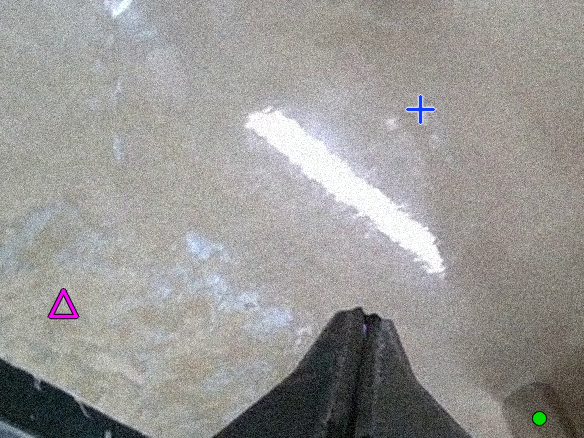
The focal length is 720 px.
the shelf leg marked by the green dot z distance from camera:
265 mm
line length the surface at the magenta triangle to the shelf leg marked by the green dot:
180 mm
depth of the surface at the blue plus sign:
229 mm
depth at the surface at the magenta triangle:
260 mm
